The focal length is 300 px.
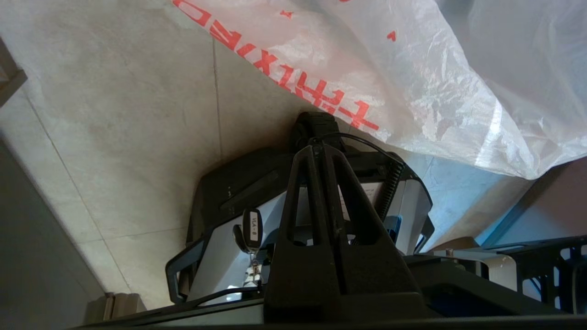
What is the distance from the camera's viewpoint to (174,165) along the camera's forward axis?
2.083 feet

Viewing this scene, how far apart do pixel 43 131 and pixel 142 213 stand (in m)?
0.26

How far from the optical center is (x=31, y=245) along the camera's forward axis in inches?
23.44

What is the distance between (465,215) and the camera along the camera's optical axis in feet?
3.62

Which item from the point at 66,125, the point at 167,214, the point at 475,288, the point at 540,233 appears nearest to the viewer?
the point at 475,288

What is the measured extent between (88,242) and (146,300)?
29.8 centimetres

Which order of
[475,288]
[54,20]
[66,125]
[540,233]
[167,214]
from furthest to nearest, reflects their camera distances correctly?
[540,233] → [167,214] → [66,125] → [54,20] → [475,288]

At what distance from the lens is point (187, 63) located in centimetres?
52.3

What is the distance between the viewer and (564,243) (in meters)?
0.45

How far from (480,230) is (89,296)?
1.36 meters

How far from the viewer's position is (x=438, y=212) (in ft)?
3.42

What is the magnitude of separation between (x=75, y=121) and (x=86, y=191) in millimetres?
166

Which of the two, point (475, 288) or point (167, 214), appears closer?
point (475, 288)

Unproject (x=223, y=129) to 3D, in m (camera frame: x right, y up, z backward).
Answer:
(-0.147, 0.081, -0.616)

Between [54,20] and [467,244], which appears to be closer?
[54,20]

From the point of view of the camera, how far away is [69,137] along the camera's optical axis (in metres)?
0.54

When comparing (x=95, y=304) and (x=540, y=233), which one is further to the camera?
(x=540, y=233)

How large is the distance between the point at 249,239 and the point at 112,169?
15.03 inches

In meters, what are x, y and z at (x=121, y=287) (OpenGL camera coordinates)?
(-0.485, -0.333, -0.836)

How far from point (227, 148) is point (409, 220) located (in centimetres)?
39.9

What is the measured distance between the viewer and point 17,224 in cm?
55.7

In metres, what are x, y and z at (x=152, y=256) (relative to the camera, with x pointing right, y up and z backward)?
(-0.377, -0.234, -0.790)

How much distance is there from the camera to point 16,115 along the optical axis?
0.50 m
